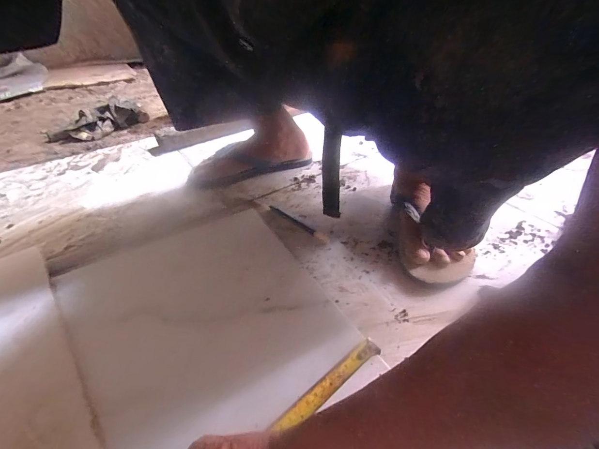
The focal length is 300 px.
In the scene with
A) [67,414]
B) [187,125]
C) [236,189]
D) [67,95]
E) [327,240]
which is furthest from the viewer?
[67,95]

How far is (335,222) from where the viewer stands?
47.3 centimetres

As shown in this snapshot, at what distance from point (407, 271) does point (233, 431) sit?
26.8cm

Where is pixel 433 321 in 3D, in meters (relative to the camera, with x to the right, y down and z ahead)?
(0.154, 0.112, 0.345)

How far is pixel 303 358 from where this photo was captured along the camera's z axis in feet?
0.987

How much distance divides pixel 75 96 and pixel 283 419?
1.534 metres

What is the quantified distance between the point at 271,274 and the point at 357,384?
0.534 feet

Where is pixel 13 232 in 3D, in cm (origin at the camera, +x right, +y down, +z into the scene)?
(-46.7, 1.3, 49.0)

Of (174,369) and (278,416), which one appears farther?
(174,369)

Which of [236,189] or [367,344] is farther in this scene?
[236,189]

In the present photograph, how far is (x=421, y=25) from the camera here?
1.040 ft

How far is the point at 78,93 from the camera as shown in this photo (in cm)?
127.1

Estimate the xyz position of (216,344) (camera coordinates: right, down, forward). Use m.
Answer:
(-0.088, 0.127, 0.317)

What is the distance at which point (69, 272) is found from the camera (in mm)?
396

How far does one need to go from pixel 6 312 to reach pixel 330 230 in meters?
0.415

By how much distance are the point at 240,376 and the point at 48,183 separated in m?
0.578

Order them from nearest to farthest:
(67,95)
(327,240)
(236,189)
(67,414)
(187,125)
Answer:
(67,414) → (327,240) → (187,125) → (236,189) → (67,95)

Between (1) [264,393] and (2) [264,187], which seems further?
(2) [264,187]

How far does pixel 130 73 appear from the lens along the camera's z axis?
140.4 cm

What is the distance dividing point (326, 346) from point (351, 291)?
3.42 inches

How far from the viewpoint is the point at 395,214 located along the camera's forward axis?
18.80 inches

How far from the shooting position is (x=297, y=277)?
386 millimetres

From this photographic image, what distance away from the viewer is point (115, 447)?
0.242 meters
